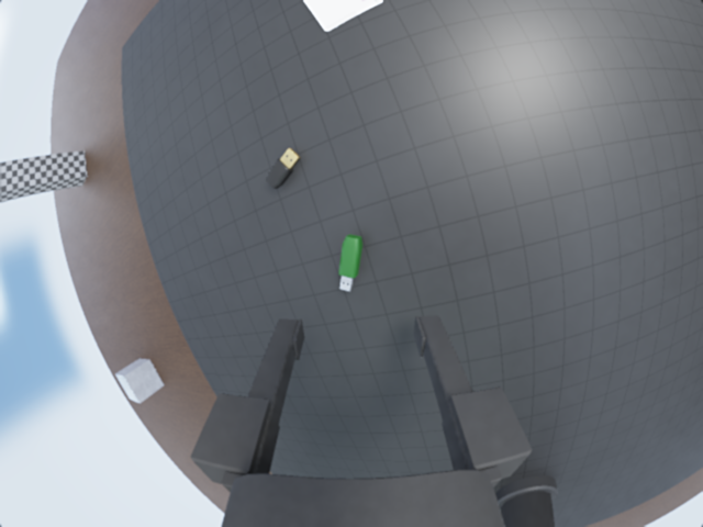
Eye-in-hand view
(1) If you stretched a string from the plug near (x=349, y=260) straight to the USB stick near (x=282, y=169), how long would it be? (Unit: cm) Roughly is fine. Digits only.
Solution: 9
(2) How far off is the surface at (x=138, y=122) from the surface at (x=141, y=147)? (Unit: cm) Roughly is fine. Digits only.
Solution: 4
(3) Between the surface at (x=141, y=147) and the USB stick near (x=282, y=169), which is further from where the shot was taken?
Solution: surface at (x=141, y=147)
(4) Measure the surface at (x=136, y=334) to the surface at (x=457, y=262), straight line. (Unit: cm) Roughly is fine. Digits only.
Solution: 250
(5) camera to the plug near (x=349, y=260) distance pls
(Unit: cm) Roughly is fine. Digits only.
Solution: 20
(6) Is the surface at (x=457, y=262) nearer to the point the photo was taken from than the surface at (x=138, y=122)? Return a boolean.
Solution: true
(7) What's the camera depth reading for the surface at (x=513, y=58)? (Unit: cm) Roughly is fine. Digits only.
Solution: 13
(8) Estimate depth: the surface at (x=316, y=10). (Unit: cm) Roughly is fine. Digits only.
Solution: 16
